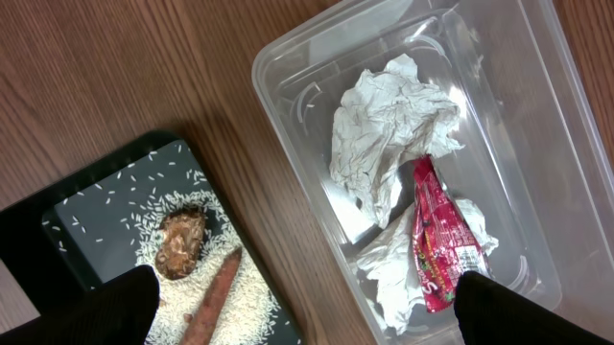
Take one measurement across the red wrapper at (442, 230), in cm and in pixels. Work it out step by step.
Actual size ≈ 4.8 cm
Endpoints: (412, 238), (467, 225)
Size in the image = sqrt((467 - 412)^2 + (238 - 225)^2) = 57 px
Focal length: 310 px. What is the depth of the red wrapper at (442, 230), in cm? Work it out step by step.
Depth = focal length * actual size / size in the image = 310 * 4.8 / 57 = 26.1 cm
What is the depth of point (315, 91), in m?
0.29
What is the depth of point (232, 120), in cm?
29.4
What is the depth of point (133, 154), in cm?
28.6
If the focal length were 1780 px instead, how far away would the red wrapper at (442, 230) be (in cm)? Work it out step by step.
Depth = focal length * actual size / size in the image = 1780 * 4.8 / 57 = 149.9 cm
